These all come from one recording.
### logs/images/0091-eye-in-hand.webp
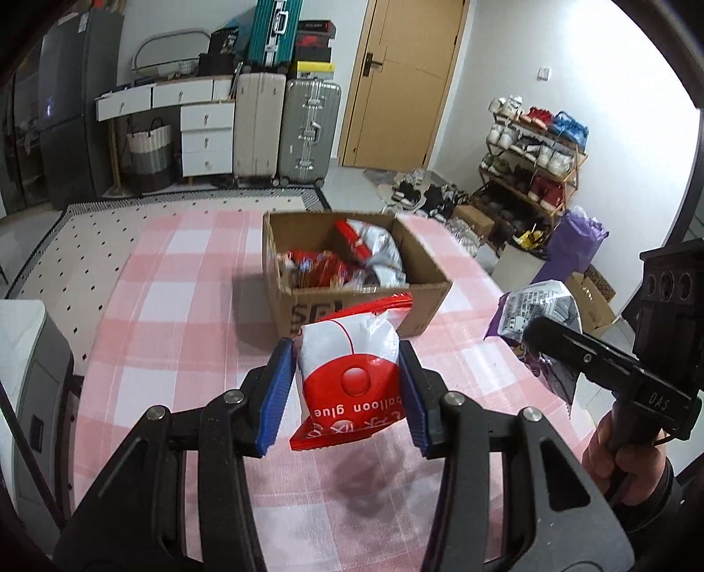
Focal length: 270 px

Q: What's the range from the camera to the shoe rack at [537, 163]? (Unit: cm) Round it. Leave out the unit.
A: 122
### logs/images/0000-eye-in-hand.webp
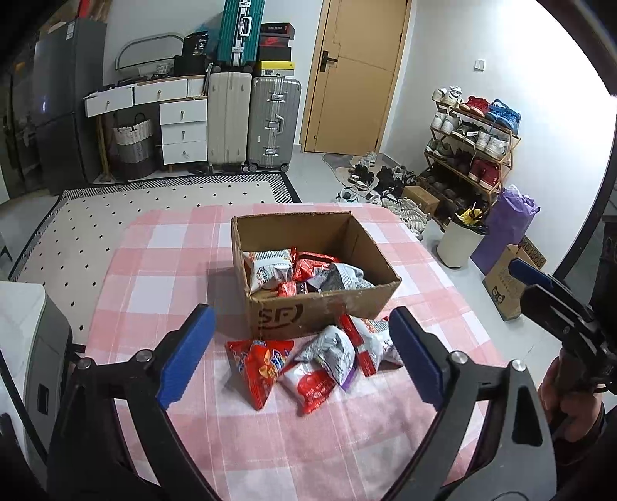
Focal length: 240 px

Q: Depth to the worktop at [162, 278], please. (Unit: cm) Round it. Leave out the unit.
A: 38
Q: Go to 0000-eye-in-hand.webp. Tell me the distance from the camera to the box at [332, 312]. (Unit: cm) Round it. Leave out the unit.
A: 32
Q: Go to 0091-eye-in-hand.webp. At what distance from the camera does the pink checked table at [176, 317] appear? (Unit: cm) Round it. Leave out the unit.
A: 33
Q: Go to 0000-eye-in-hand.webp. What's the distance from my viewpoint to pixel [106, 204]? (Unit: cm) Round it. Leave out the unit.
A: 125
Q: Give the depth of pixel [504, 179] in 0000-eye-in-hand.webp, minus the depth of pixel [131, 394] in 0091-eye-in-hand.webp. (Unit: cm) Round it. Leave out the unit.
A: 98
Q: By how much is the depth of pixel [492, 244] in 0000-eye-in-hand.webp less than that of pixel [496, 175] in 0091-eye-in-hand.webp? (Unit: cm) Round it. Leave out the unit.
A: 37
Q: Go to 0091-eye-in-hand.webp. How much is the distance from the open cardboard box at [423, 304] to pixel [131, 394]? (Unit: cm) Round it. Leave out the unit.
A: 38
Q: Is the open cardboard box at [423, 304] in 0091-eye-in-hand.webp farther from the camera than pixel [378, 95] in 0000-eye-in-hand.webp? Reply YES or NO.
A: NO
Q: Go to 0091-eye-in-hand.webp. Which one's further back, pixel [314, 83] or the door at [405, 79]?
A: door at [405, 79]
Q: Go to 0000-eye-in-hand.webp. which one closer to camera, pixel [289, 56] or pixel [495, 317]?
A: pixel [495, 317]
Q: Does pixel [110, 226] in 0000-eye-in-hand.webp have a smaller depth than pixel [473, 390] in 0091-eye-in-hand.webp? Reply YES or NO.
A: NO
